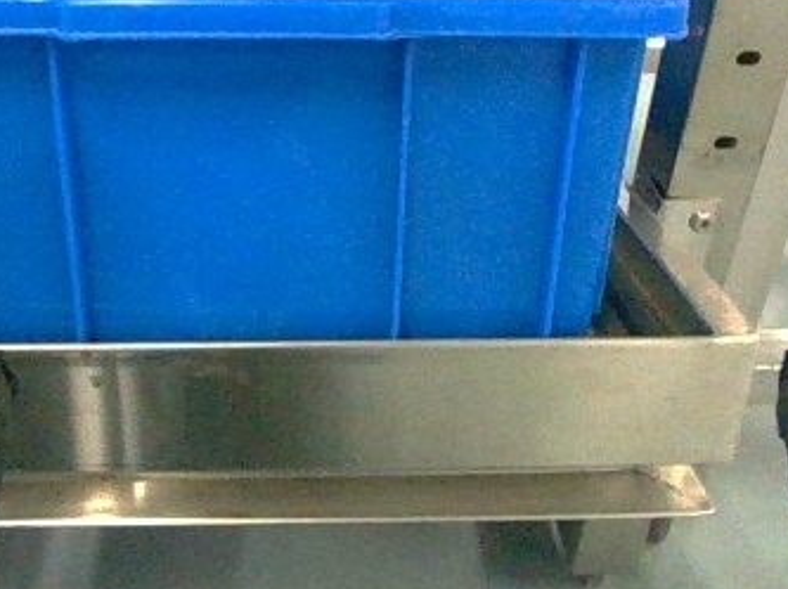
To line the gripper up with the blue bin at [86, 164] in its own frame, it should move 9.9cm to the left and 11.3cm down.
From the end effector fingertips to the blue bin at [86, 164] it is 29.2cm.
